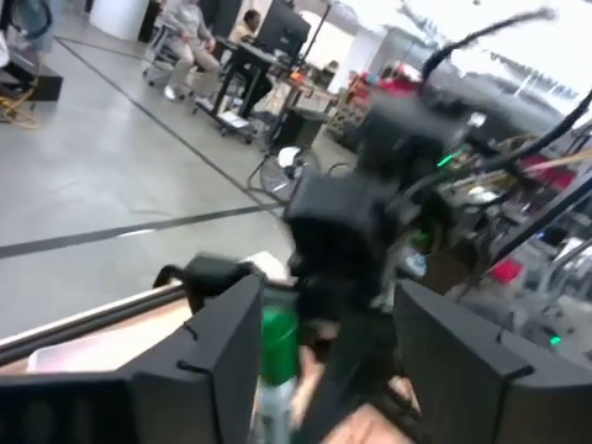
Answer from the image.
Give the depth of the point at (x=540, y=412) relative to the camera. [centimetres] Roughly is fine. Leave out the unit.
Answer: 5
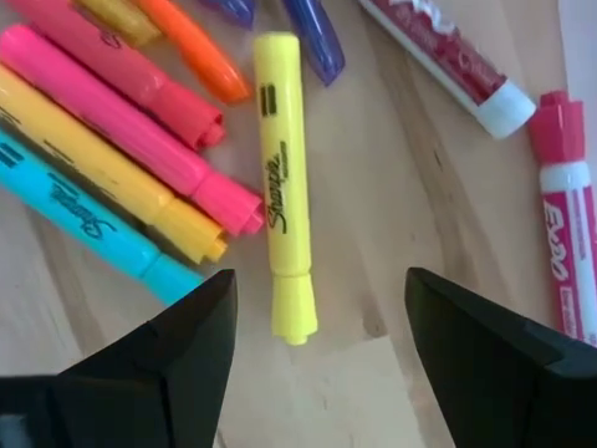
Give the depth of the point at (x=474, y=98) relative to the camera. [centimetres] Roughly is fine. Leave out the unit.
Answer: 16
